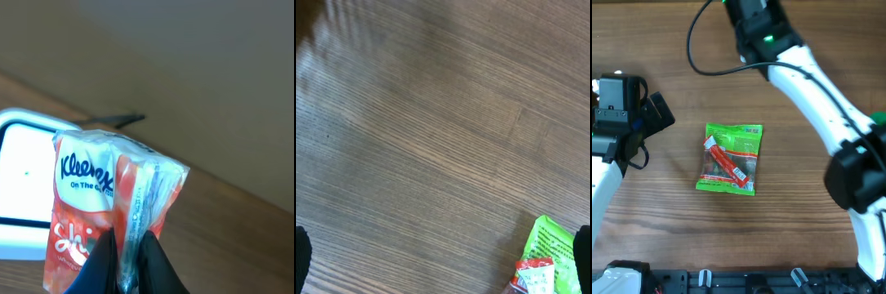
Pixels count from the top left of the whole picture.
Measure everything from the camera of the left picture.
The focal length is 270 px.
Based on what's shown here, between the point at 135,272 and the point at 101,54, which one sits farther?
the point at 101,54

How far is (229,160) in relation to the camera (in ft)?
1.378

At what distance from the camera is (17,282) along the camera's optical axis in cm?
24.5

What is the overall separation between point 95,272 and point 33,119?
0.621 feet

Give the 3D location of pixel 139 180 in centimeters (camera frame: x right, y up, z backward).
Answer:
(-0.3, -1.1, -8.4)

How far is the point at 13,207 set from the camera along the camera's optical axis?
0.206m

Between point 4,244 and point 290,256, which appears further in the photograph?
point 290,256

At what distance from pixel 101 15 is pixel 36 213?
0.602ft

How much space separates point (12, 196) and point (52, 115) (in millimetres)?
150

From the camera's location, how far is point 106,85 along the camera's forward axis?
12.32 inches

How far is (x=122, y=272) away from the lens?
0.263ft

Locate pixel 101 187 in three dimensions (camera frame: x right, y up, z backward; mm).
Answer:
(-18, -15, -99)

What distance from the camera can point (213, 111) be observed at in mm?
329

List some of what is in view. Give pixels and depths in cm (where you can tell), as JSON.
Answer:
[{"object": "scanner", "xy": [1, 192], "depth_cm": 20.2}, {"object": "thin dark cable", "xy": [114, 120]}, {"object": "tissue pack", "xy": [103, 196], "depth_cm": 9.9}]

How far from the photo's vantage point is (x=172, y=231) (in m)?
0.375

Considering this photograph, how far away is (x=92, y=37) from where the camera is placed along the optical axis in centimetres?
25.7

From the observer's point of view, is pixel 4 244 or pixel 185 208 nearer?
pixel 4 244

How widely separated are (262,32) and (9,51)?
257 mm
